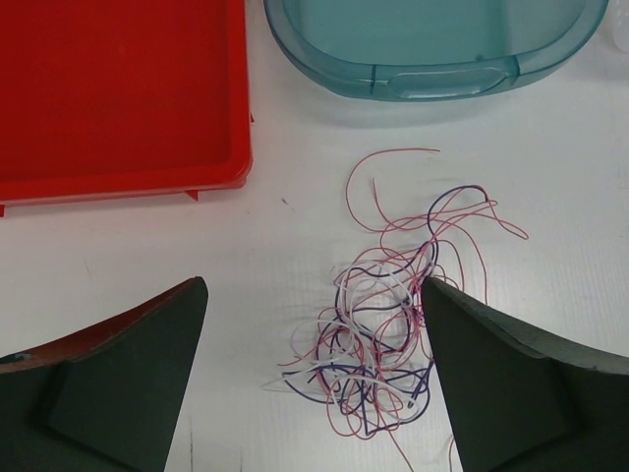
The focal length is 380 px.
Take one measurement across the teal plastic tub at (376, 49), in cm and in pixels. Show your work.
Physical size ≈ 20.9 cm
Edge pixels: (283, 50), (577, 50)
Apparent size = 577 − 283 = 294 px
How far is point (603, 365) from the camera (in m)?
0.066
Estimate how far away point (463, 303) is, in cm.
10.9
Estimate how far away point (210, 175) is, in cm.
26.9
